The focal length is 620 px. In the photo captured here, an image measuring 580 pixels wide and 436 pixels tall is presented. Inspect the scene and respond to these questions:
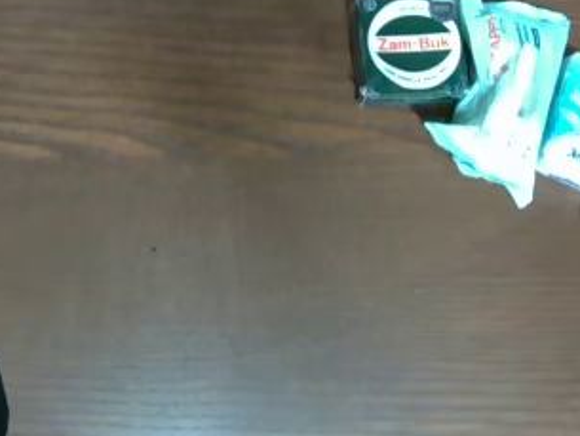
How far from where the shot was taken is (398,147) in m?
0.38

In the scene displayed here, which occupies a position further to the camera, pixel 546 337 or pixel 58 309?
pixel 546 337

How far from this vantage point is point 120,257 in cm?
35.5

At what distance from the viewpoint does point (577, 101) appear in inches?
13.95

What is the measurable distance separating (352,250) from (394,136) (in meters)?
0.07

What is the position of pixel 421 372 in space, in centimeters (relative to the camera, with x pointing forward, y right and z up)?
(36.4, 7.6, -8.9)

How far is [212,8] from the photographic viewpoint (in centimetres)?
37.3

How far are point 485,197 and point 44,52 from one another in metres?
0.28

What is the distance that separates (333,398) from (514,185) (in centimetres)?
16.2

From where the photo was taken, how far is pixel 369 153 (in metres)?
0.37

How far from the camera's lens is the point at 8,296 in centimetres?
34.8

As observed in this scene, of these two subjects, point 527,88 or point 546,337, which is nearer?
point 527,88

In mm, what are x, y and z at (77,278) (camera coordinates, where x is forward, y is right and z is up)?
(352, -120, -34)

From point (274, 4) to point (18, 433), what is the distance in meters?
0.29

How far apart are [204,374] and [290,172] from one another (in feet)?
0.41

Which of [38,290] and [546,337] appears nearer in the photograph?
[38,290]

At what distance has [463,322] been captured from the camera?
1.211ft

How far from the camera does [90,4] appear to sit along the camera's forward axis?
1.202 feet

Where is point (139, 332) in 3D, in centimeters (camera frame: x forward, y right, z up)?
(35.2, -8.4, -6.3)

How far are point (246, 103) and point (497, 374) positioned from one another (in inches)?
8.59

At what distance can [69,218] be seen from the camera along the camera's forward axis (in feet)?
1.16
